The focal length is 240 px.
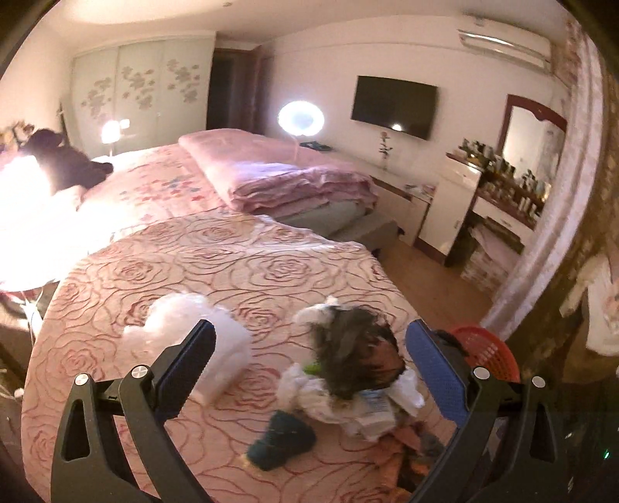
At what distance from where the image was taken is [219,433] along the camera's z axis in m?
0.171

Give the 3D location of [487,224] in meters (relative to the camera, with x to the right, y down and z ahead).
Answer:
(1.365, -0.252, 1.443)

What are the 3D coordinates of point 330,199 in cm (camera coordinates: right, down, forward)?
(10.2, -27.7, 111.0)

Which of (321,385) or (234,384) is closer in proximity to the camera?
(321,385)

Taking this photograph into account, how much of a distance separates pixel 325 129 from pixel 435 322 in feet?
8.218

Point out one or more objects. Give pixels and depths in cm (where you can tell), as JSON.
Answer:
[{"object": "rose-patterned bed", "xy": [232, 267], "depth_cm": 37.5}, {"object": "white plastic bag", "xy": [185, 321], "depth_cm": 19.6}, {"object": "red basket", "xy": [487, 352], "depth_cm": 38.5}, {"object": "dark crumpled wrapper", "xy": [356, 348], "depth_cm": 16.7}, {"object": "curtain", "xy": [560, 216]}]

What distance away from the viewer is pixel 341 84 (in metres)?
2.206

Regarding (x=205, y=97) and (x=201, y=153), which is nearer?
(x=201, y=153)

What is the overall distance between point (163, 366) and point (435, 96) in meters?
2.293

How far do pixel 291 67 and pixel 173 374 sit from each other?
388.6cm

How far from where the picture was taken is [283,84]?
293.0cm

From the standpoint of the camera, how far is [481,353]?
39.5 cm

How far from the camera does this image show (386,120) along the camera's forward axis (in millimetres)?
1944

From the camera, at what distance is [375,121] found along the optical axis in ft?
6.663

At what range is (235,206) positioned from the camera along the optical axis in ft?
2.713

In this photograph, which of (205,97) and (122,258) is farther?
(205,97)

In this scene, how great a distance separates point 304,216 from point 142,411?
1.000 metres

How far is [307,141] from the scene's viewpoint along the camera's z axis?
2906 mm
